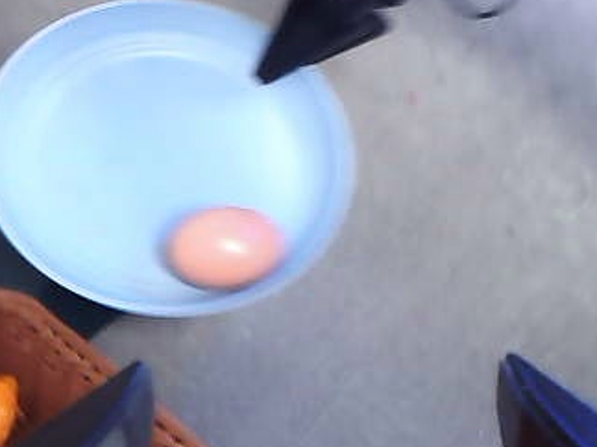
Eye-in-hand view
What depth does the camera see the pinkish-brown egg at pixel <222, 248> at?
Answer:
Approx. 49.7 centimeters.
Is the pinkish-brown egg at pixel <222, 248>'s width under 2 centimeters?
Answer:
No.
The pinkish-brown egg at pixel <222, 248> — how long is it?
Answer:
Approx. 7.0 centimeters.
